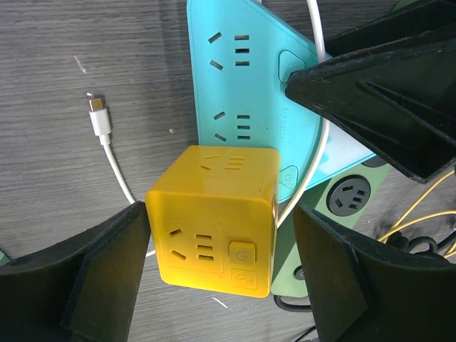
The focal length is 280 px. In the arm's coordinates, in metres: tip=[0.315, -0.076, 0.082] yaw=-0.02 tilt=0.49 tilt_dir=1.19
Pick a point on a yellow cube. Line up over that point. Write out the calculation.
Yellow cube: pixel (211, 204)
Where the gripper would land: (222, 206)
Gap right in the image ≈ -0.009 m
Gap up in the image ≈ 0.016 m
Image right, in the arm's axes = (cos(yaw), sin(yaw)) = (cos(-0.02), sin(-0.02)) = (1.000, -0.020)
Image up, in the arm's axes = (-sin(yaw), cos(yaw)) = (0.020, 1.000)
Move = gap right * image right + gap up * image up = -0.009 * (1.000, -0.020) + 0.016 * (0.020, 1.000) = (-0.009, 0.016) m
Goal = tip + move = (0.315, -0.076) + (-0.009, 0.016) = (0.306, -0.060) m
Length of the move = sqrt((-0.009)^2 + 0.016^2) = 0.018 m
Already lined up (within 0.02 m)? 0.018 < 0.02, so yes
